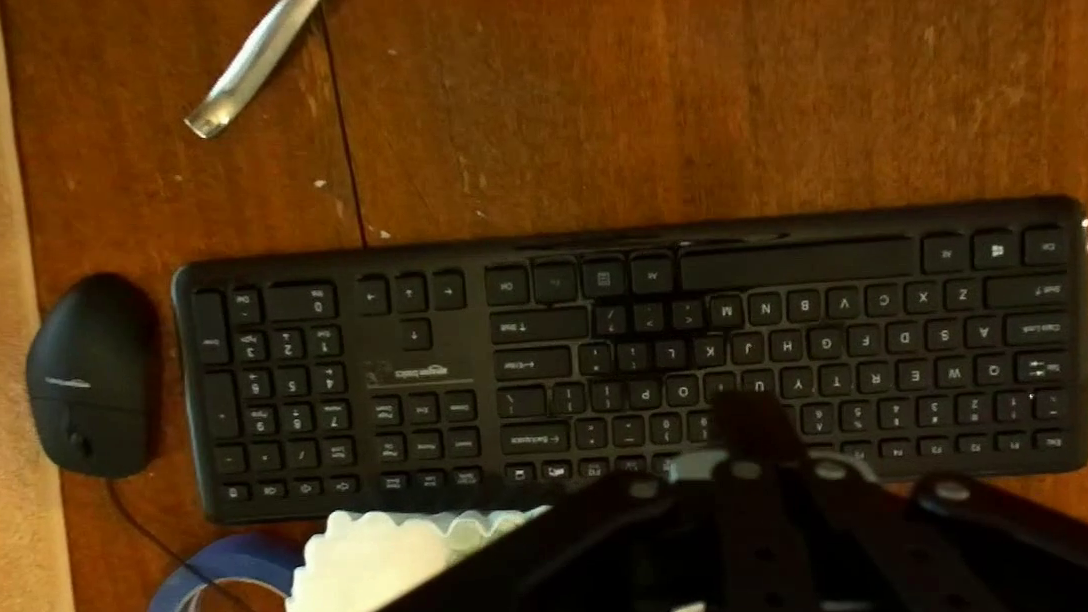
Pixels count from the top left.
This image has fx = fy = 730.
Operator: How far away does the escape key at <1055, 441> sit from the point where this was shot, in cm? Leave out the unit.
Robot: 36.1
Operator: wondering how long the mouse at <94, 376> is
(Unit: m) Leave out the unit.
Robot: 0.104
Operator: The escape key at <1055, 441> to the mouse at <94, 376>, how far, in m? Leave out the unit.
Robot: 0.477
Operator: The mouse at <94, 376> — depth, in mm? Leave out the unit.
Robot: 366
